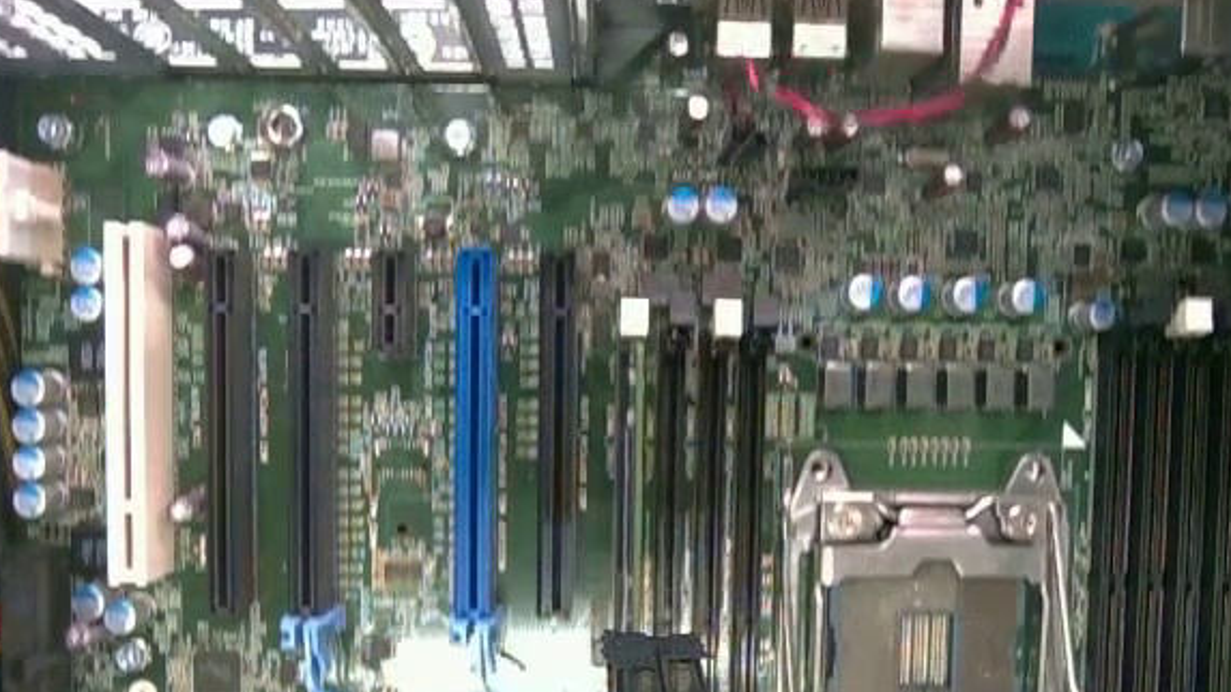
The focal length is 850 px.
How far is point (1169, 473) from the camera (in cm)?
21.9
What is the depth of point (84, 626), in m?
0.205
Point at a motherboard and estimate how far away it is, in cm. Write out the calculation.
Location: (465, 383)
Opposite edges: (64, 473), (1092, 437)
Apparent size = sqrt((1092 - 64)^2 + (473 - 437)^2) = 1029 px
Real size: about 26.6 cm
Distance = focal length * real size / apparent size = 850 * 26.6 / 1029 = 22.0 cm
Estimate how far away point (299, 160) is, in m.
0.212
